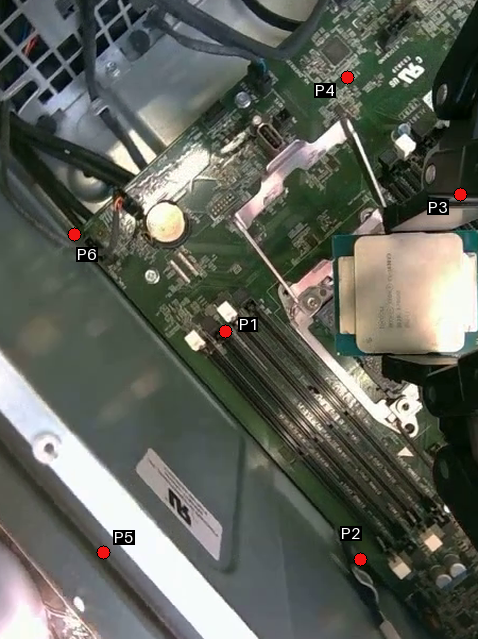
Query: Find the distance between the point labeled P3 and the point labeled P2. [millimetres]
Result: approximately 191 millimetres
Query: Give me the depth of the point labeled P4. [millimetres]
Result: approximately 212 millimetres
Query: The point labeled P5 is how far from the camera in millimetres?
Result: approximately 69 millimetres
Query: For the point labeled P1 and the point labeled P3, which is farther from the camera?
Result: the point labeled P1
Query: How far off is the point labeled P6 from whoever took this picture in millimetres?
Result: approximately 222 millimetres
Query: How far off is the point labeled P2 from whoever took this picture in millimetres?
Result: approximately 213 millimetres
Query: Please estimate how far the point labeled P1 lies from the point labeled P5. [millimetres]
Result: approximately 146 millimetres
